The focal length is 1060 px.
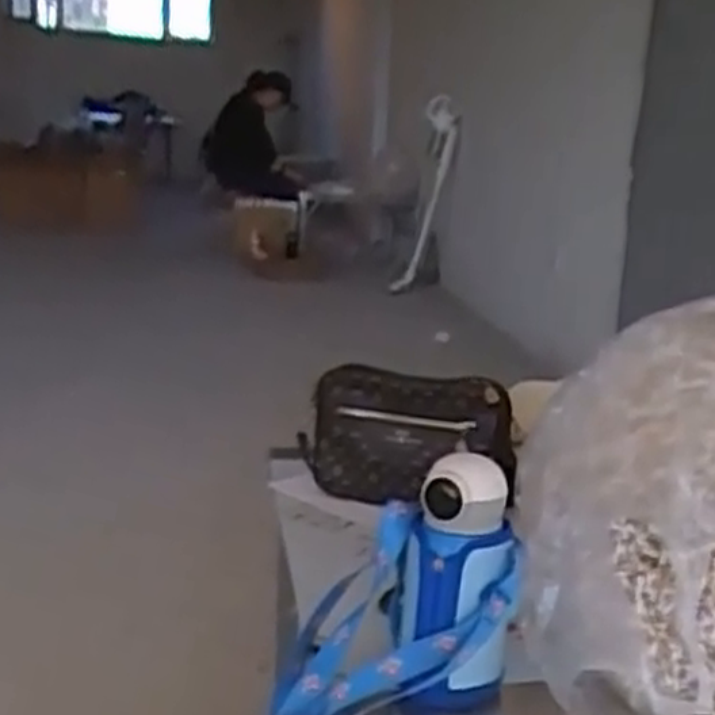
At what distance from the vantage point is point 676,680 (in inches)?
32.34

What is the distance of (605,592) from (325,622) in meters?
0.26

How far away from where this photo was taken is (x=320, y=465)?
1387mm

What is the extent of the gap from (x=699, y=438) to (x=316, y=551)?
1.788 feet

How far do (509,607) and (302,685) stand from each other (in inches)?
7.63

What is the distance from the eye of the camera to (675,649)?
0.82 meters

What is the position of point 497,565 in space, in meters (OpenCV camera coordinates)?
(0.116, 0.172, 0.864)

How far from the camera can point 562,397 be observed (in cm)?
98.7

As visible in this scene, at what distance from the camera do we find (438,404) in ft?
4.32

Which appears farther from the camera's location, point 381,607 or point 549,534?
point 381,607

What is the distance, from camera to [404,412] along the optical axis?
1.32m

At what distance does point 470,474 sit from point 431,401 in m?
0.45

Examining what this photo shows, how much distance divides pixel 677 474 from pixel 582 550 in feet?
0.38

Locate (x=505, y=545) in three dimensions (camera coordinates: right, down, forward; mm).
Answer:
(123, 155, 864)

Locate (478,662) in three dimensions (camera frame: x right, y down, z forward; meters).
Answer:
(0.101, 0.255, 0.865)

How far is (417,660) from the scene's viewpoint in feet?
2.82

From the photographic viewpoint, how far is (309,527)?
1287mm

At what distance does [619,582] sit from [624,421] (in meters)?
0.14

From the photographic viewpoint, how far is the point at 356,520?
135.0 cm
